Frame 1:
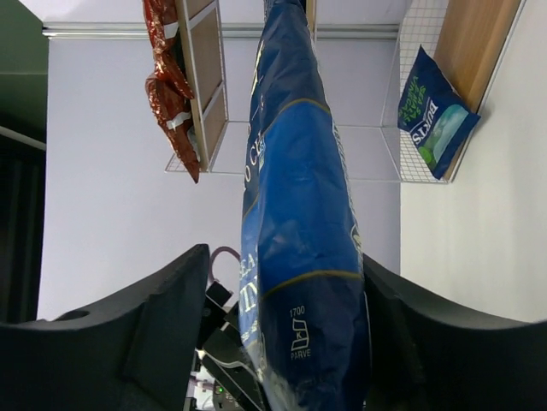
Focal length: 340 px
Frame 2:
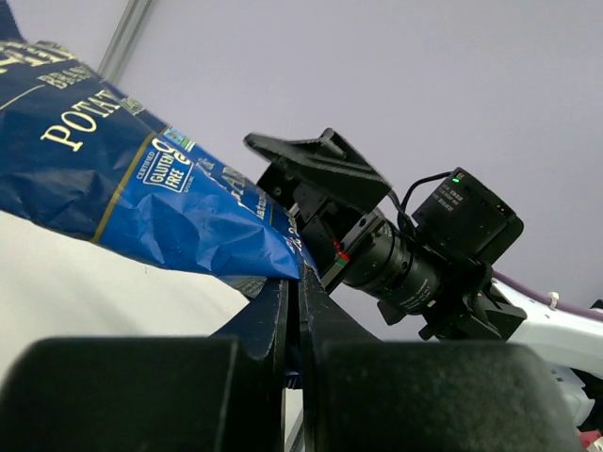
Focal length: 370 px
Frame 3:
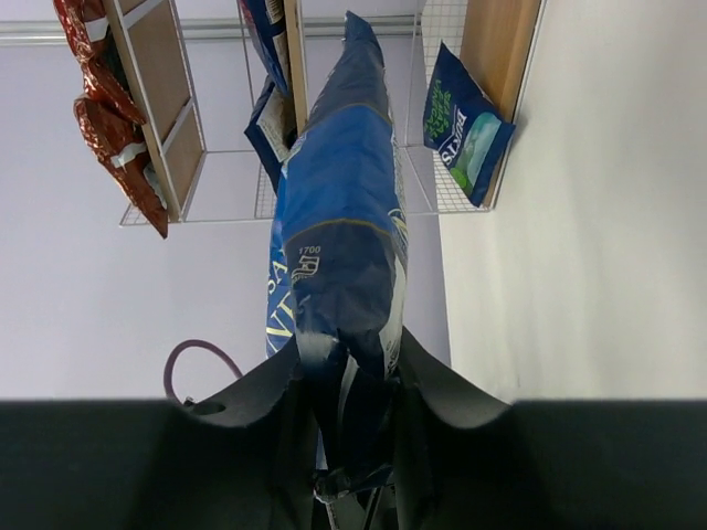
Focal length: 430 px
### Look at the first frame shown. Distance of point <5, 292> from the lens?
87.1 inches.

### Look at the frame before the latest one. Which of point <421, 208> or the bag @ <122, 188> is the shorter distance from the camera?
The bag @ <122, 188>.

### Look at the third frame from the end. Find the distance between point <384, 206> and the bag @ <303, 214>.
30.8 inches.

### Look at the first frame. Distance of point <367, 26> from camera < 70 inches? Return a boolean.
True

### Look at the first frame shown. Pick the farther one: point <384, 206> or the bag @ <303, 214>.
Point <384, 206>.

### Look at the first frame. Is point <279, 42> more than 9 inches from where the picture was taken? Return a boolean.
False

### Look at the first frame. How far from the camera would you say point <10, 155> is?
88.1 inches.

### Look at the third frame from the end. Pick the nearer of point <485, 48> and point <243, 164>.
Point <485, 48>.

